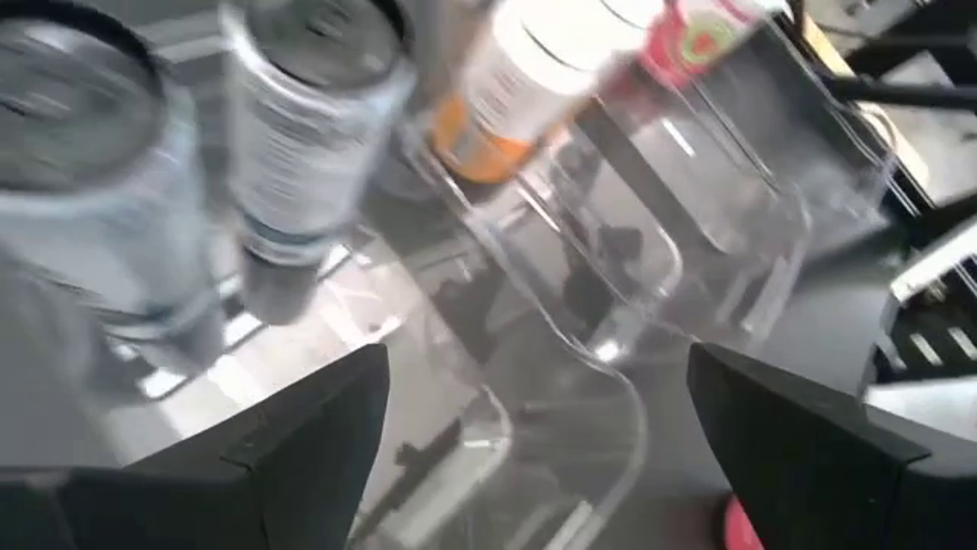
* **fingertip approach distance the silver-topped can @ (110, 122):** 2.9 cm.
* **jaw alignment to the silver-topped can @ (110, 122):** Left by 10.4 cm and up by 5.0 cm.
